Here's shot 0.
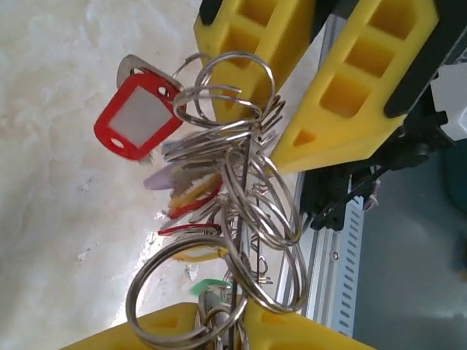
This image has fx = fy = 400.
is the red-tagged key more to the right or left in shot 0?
left
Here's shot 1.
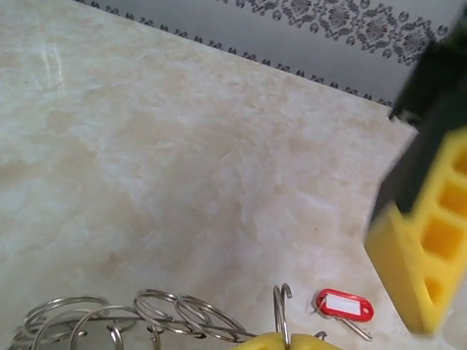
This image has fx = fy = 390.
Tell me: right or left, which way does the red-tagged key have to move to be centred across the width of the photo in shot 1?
left
